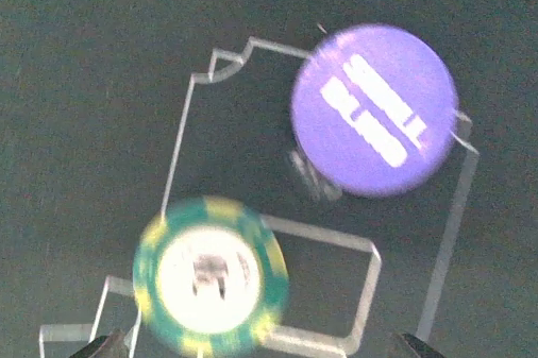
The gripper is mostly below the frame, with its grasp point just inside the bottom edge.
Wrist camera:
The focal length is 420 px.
How far away does the green chip located at (209,268) sit from the point where this was shot? A rough figure will do. Spell it out.
Answer: eleven centimetres
Going by the picture from the wrist, should the gripper shift up or shift down to point at the green chip located at (209,268)?
Answer: up
Looking at the gripper, is the green chip located at (209,268) off to its left or its right?
Answer: left
